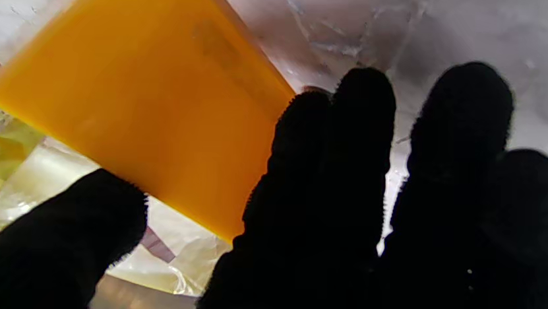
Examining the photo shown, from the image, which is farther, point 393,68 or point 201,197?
point 201,197

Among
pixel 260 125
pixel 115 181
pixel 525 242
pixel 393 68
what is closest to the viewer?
pixel 525 242

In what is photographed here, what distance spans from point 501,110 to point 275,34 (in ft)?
0.235

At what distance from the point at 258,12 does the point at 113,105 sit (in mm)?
54

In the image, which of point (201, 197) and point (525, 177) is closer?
point (525, 177)

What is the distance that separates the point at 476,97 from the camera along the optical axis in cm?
8.8

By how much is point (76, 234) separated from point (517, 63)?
118 mm

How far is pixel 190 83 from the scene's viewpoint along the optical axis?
13.1 cm

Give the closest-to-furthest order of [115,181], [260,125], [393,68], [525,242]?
[525,242], [393,68], [115,181], [260,125]

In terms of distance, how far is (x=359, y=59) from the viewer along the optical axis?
0.343 feet

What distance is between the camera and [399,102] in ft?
0.362

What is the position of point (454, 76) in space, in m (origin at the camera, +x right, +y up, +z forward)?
(0.047, 0.020, 0.090)

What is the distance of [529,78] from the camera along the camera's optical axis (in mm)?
78

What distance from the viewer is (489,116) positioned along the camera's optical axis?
3.45 inches

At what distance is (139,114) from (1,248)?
51 mm

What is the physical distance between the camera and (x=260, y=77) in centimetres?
14.7

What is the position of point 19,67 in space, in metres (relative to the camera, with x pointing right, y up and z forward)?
(-0.072, 0.025, 0.108)

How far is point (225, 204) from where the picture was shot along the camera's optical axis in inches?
5.75

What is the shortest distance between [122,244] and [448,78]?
0.107 metres

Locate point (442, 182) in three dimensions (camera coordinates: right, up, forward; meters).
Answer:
(0.044, -0.007, 0.090)

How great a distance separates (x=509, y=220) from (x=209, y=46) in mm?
110

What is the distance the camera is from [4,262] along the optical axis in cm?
8.8
